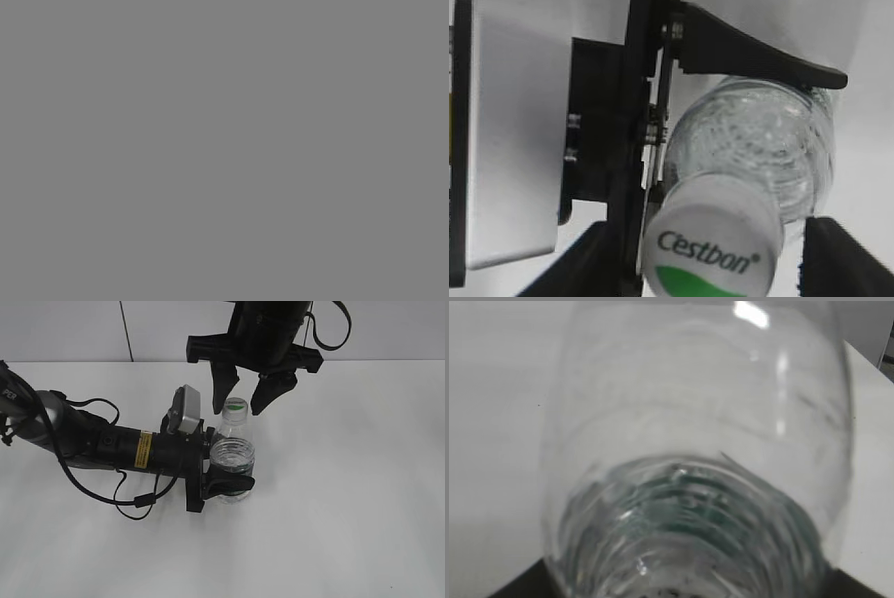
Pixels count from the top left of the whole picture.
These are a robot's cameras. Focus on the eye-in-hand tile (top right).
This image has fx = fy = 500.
Question: How far back from the lens is the cap located at (x=711, y=259) (inches)? No need to be exact.
Answer: approximately 4 inches

